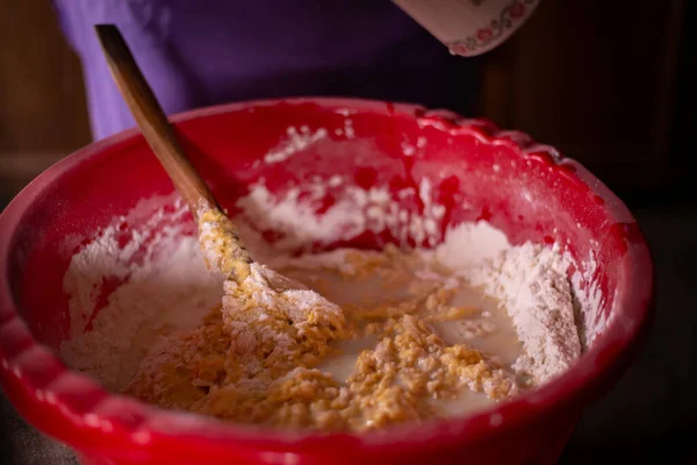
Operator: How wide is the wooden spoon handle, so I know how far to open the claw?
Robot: 16 mm wide.
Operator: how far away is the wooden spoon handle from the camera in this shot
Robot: It's 579 mm away.
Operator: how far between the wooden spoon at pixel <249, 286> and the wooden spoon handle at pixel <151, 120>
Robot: Around 119 mm.
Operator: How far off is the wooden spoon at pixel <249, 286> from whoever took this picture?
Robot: 536 mm.
